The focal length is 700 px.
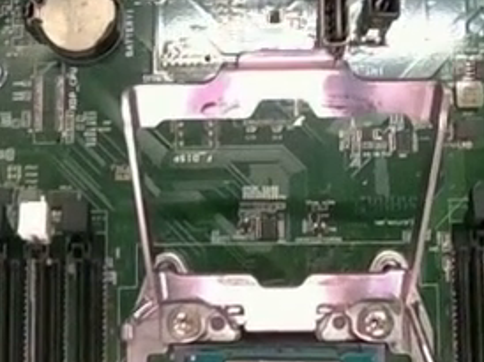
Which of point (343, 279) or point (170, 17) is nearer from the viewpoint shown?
point (343, 279)

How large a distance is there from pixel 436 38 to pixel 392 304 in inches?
2.75

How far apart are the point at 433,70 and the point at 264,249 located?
0.209 feet

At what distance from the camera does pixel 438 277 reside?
0.574 feet

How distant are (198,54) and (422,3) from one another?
60 millimetres

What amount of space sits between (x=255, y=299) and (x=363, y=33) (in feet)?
0.243

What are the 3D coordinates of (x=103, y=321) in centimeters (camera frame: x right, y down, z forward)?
(-3.5, 3.6, 17.4)

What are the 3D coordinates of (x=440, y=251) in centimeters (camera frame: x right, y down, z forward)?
(5.0, 1.8, 17.6)

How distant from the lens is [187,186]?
7.07 inches

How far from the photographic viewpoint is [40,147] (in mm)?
182

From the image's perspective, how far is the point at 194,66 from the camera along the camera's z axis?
7.24 inches

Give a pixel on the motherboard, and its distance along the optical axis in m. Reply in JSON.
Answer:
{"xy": [17, 149], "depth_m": 0.182}

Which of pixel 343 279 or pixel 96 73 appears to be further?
pixel 96 73

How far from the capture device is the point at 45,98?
183 mm

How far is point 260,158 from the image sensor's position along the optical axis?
0.591ft

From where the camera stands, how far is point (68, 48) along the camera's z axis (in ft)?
0.587

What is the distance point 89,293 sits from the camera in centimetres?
17.4
